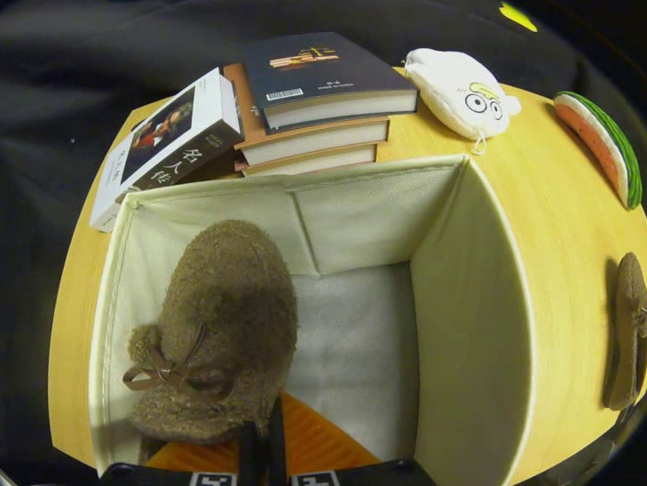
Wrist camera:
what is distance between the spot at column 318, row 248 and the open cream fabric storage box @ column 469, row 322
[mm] Somewhere around 119 mm.
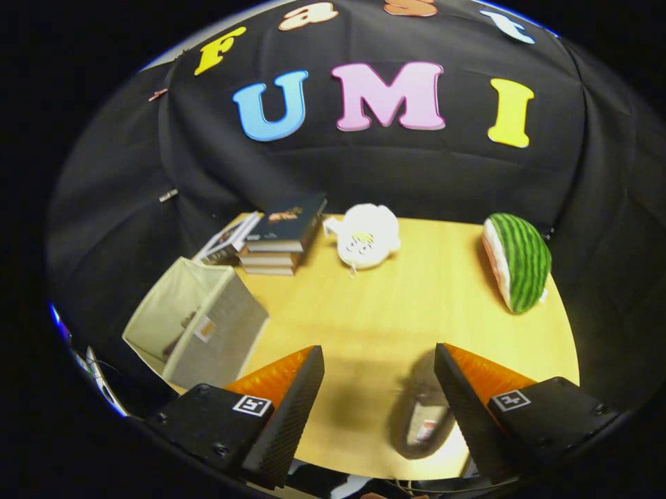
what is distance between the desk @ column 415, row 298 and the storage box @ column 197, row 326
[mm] Somewhere around 427 mm.
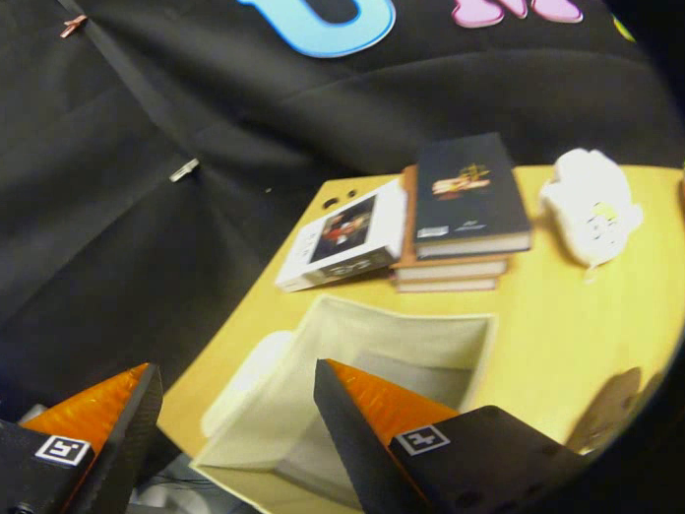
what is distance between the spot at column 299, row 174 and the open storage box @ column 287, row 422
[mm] Somewhere around 819 mm.
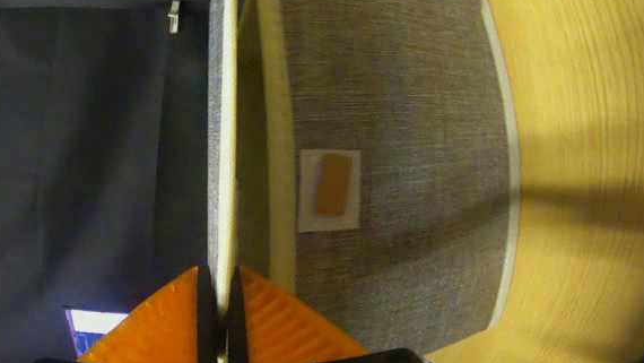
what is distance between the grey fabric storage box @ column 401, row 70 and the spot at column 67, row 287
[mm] Somewhere around 1189 mm.
